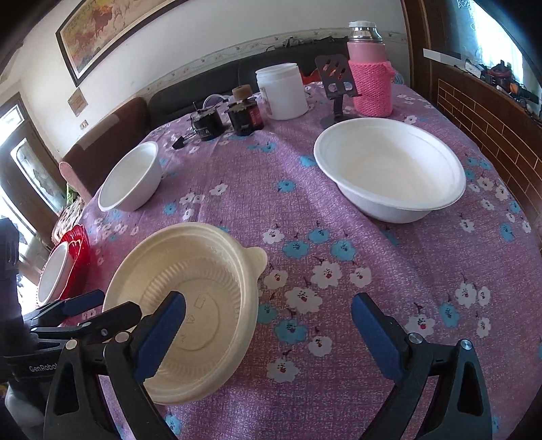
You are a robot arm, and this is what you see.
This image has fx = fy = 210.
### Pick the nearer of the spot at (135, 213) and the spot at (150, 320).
The spot at (150, 320).

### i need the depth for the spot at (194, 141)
41.1cm.

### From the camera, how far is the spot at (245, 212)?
22.9cm.

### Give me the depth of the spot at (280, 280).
16.9cm.

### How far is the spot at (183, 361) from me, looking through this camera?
14.1cm.

